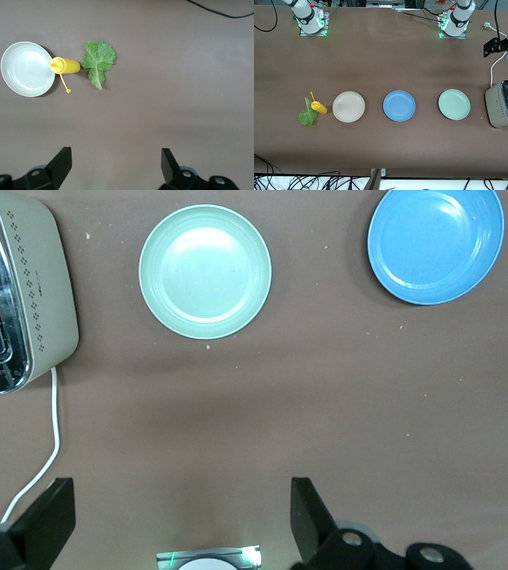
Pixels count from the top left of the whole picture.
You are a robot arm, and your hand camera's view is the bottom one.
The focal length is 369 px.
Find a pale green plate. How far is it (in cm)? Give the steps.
Position in the image: (205, 271)
Endpoints: (205, 204), (205, 339)
Apparent span = 339 - 204 = 135 px
Real span ~ 20.0 cm
Depth = focal length * real span / apparent span = 369 * 20.0 / 135 = 54.7 cm
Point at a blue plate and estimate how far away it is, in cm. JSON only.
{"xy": [438, 233], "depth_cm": 54.7}
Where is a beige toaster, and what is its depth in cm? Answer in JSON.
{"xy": [42, 277], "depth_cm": 47.3}
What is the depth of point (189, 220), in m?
0.540
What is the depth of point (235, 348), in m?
0.600
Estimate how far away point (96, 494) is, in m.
0.664
